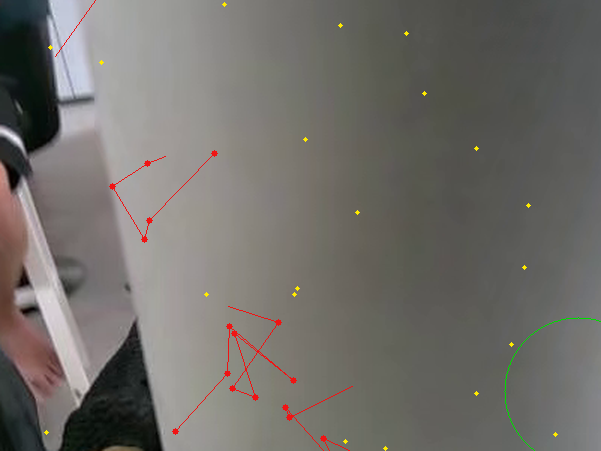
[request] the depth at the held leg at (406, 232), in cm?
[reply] 4.6 cm.
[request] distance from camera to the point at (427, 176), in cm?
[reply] 4.5 cm.
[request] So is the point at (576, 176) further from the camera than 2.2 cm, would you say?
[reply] Yes.
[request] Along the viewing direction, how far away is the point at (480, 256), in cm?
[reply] 4.7 cm.
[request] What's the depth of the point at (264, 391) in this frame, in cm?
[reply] 5.5 cm.
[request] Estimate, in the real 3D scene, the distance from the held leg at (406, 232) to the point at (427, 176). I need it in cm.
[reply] 0.5 cm.
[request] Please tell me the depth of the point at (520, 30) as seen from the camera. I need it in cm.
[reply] 4.1 cm.
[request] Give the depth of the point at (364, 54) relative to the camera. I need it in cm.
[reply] 4.2 cm.
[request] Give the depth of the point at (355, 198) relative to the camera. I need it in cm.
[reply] 4.6 cm.
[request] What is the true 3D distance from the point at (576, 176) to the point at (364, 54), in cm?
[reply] 1.8 cm.
